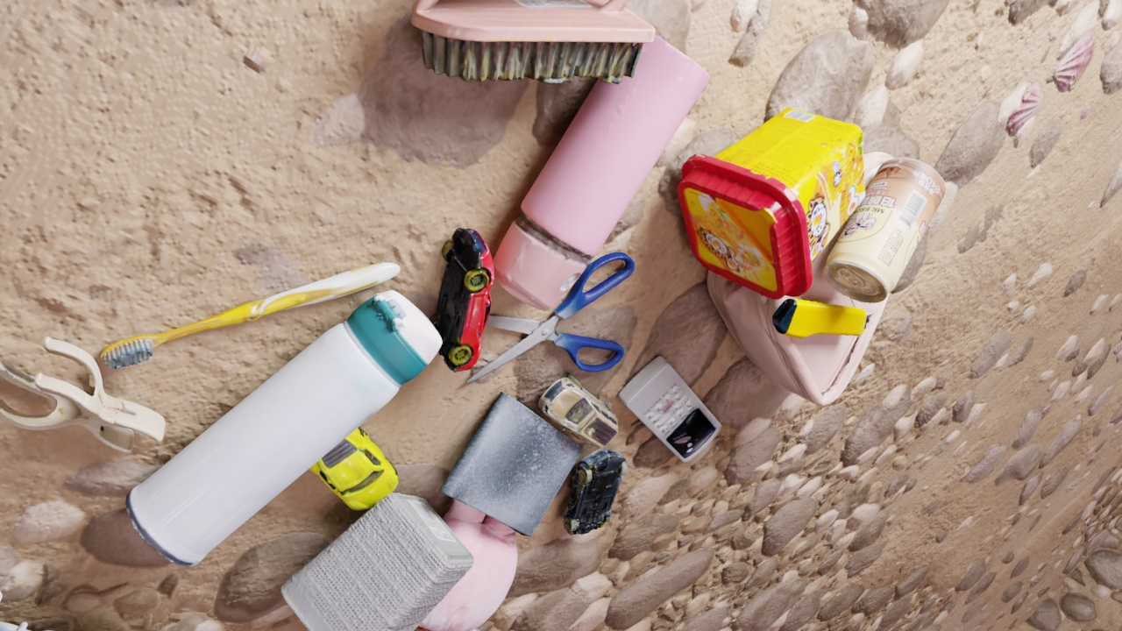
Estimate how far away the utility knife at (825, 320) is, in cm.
69.5
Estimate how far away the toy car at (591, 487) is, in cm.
79.0
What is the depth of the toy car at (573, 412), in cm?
71.8
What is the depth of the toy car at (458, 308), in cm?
57.6
